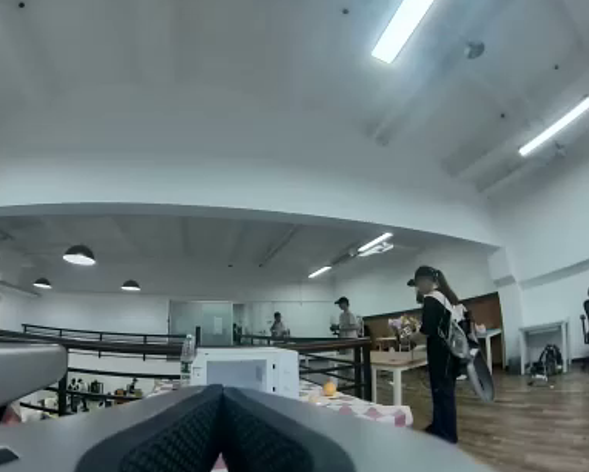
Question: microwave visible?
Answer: yes

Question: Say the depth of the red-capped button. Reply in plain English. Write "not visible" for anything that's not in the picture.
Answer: not visible

